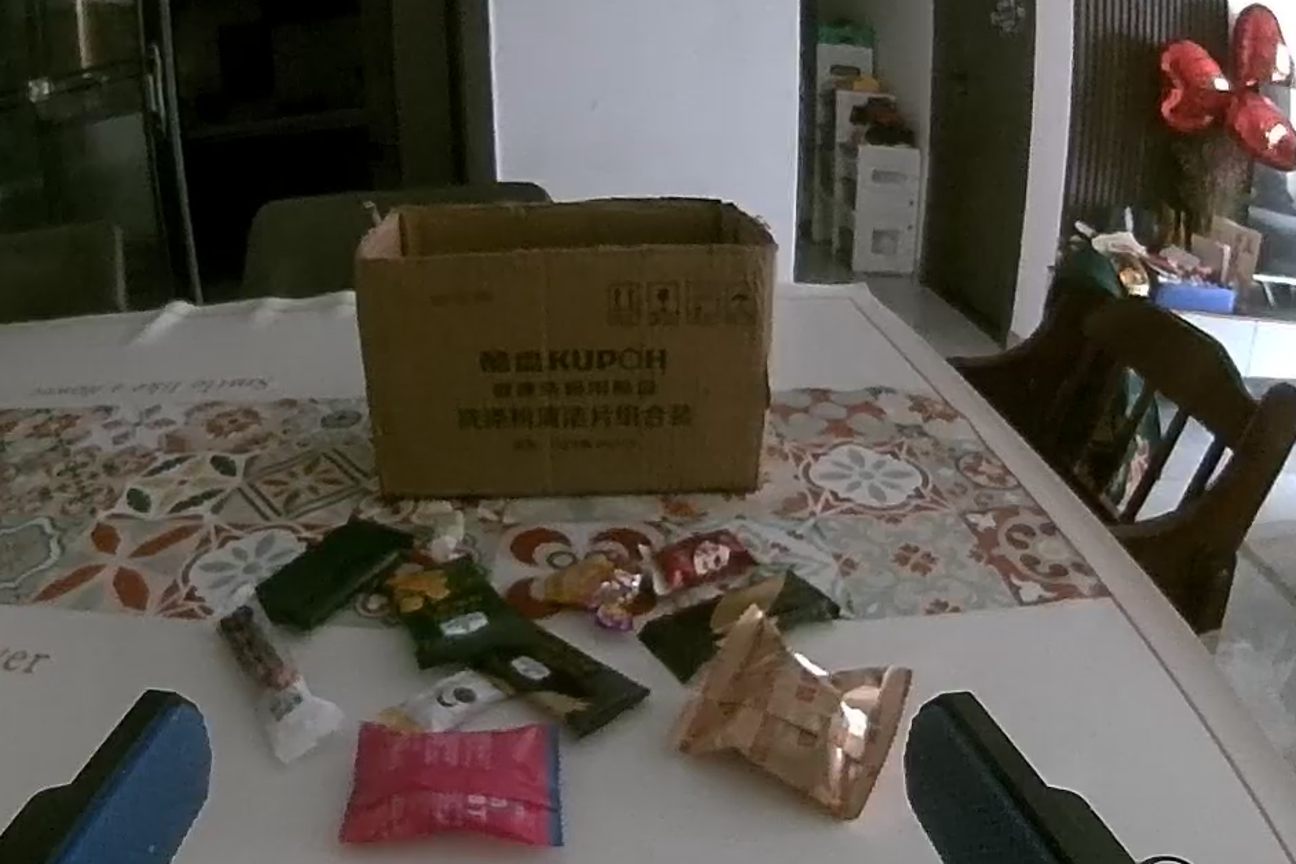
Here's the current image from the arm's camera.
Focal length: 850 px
Query: For my lab report, what is the width of the open cardboard box at (565, 347)?
Result: 228 mm
Query: Which of these is closer to the viewer: the open cardboard box at (565, 347) or the crinkled tan bag at (787, 715)?
Result: the crinkled tan bag
Query: Depth of the pink packet at (449, 784) from the viewer?
Result: 287 mm
